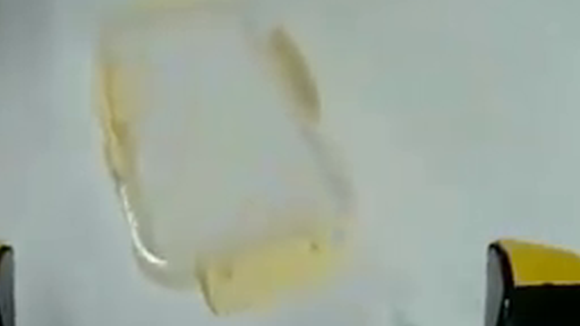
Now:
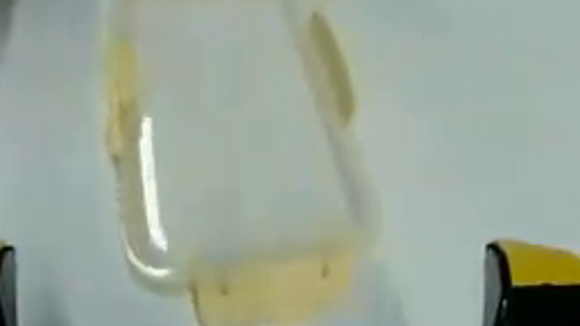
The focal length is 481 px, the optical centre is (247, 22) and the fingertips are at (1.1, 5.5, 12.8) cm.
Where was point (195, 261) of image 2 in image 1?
[201, 253]
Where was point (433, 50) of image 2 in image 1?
[390, 52]
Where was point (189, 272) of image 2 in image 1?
[196, 263]
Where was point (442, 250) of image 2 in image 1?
[423, 221]
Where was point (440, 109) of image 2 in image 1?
[403, 103]
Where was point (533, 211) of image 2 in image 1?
[510, 187]
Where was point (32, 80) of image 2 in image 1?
[24, 116]
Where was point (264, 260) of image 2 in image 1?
[260, 244]
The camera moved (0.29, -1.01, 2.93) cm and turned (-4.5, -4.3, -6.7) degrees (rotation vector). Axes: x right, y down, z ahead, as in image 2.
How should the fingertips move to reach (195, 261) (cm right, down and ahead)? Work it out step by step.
Match in image 1: (201, 253)
Lens distortion: noticeable, but triangulation still works here
Without the rotation = (201, 253) rotated by (4.5, 4.3, 6.7) degrees = (215, 202)
Parallax in y = 202 - 261 = -59 px
Pixels from centre = 202 - 22 = 180 px
Depth = (focal length * move down - pixels from centre * move ahead) / parallax = (481 * (-1.01) - 180 * 2.93) / (-59) = (-485.81 - 527.4) / (-59) = -1013.21 / (-59) = 17.2 cm
Right of the camera ~ -2.0 cm
Down from the camera ~ 9.5 cm
From the fingertips = (right, down, depth) - fingertips = (-2.0, 9.5, 17.2) - (1.1, 5.5, 12.8) = (-3.1, 4.0, 4.4) cm
Would the fingertips close on that exact spot? no
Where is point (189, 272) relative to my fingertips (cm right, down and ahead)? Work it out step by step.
Match in image 1: (196, 263)
Lens distortion: noticeable, but triangulation still works here
Without the rotation = (196, 263) rotated by (4.5, 4.3, 6.7) degrees = (209, 211)
Parallax in y = 211 - 272 = -61 px
Pixels from centre = 211 - 22 = 189 px
Depth = (focal length * move down - pixels from centre * move ahead) / parallax = (481 * (-1.01) - 189 * 2.93) / (-61) = (-485.81 - 553.77) / (-61) = -1039.58 / (-61) = 17.0 cm
Right of the camera ~ -2.3 cm
Down from the camera ~ 9.8 cm
From the fingertips = (right, down, depth) - fingertips = (-2.3, 9.8, 17.0) - (1.1, 5.5, 12.8) = (-3.4, 4.3, 4.2) cm
Would the fingertips close on that exact spot? no
